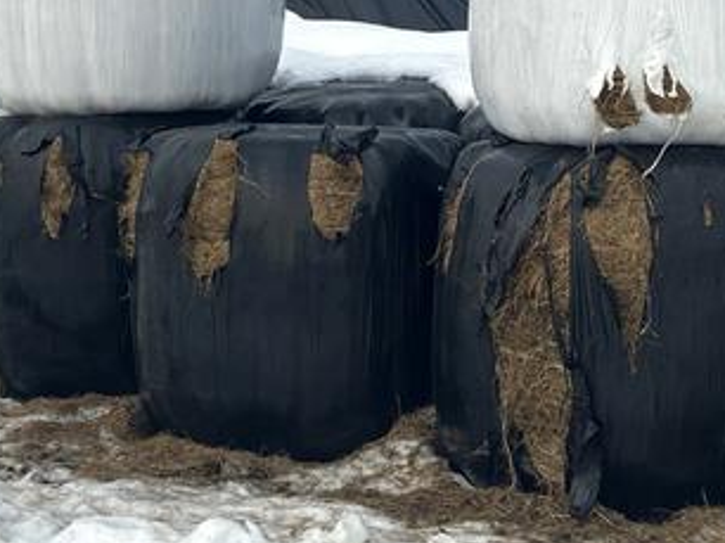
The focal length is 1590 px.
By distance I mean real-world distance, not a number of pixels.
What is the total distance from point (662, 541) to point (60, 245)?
6.16 ft

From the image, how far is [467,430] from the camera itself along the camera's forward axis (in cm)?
357

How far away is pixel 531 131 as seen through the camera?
3480 mm

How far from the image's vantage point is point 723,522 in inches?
130

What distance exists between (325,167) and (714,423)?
108 centimetres

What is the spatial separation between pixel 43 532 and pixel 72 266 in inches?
45.6

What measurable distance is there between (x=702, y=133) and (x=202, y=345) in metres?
1.30

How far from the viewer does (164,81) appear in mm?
4408

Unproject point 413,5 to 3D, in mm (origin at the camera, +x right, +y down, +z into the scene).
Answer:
(237, -1233, 7329)

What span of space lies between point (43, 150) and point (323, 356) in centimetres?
108

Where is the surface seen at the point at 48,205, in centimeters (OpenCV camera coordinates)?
(-86, -18, 430)

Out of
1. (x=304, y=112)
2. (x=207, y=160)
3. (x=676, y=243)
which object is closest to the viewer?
(x=676, y=243)

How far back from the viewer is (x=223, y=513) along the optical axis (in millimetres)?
3476

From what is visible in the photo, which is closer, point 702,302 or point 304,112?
point 702,302

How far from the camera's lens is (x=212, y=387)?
3.87m

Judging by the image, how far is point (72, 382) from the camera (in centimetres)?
445

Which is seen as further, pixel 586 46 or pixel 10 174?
pixel 10 174

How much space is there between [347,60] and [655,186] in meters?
2.36

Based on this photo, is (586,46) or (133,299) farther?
(133,299)

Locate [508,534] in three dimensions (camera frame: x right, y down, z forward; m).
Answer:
(0.30, 0.54, 3.33)

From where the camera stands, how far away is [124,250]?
4197 mm

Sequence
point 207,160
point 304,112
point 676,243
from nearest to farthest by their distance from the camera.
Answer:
point 676,243 → point 207,160 → point 304,112

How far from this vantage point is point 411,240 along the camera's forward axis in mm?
3878
